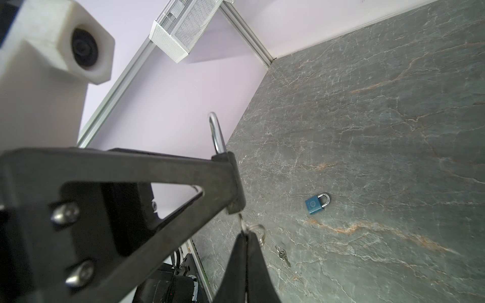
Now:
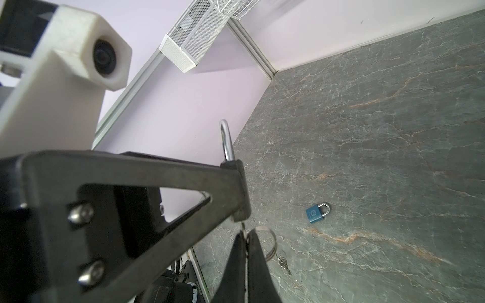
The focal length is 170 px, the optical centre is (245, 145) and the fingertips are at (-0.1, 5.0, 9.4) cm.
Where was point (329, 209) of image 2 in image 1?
[328, 200]
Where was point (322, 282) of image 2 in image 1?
[322, 273]
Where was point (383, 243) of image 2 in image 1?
[385, 233]
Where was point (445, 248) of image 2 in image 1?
[451, 238]
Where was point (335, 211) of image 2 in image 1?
[336, 201]
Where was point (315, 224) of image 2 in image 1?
[314, 215]
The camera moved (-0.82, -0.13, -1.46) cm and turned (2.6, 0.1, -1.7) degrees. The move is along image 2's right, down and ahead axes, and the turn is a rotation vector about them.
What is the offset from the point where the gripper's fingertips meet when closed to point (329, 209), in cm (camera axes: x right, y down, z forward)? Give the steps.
Same point in image 1: (328, 200)
Lens distortion: small
With the camera's turn undone = (328, 200) rotated by (-2.6, -0.1, 1.7) degrees = (327, 211)
Shift in x = 327 - 329 = -2 px, too small to triangulate
Estimated depth ~ 30.0 cm
Right of the camera ~ 14.7 cm
Down from the camera ~ 10.6 cm
Offset = (right, down, depth) - fingertips = (14.7, 10.6, 30.0) - (-0.1, 5.0, 9.4) = (14.8, 5.6, 20.6) cm
If I closed now, would that point be between the fingertips? no
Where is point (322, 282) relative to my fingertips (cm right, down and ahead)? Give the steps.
Same point in image 1: (322, 273)
Lens distortion: small
With the camera's turn undone = (322, 273) rotated by (-2.6, -0.1, 1.7) degrees = (320, 288)
Shift in y = 288 - 282 = 6 px, too small to triangulate
Estimated depth ~ 26.0 cm
Right of the camera ~ 11.7 cm
Down from the camera ~ 19.5 cm
Offset = (right, down, depth) - fingertips = (11.7, 19.5, 26.0) - (-0.1, 5.0, 9.4) = (11.8, 14.5, 16.6) cm
If I closed now, would that point be between the fingertips? no
